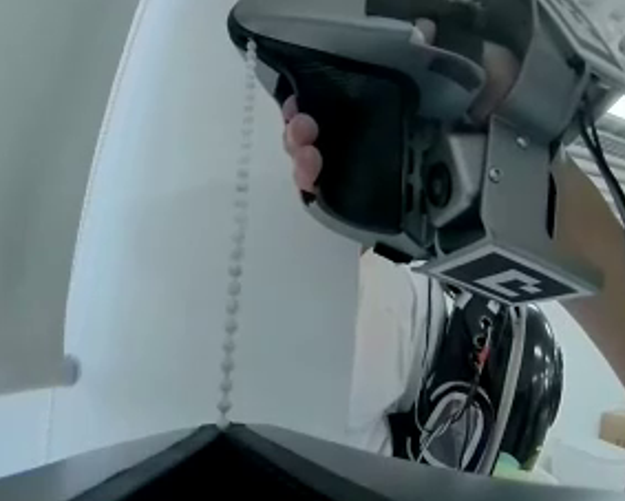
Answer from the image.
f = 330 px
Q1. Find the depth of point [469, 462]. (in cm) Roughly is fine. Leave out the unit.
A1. 53

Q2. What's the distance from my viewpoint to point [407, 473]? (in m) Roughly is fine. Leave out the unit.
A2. 0.07

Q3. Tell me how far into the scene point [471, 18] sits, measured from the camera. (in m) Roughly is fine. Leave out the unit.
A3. 0.13

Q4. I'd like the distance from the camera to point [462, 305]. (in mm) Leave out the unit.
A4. 627

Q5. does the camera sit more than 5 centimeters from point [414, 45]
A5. Yes.

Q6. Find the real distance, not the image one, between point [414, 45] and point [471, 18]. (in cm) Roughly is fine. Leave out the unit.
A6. 3

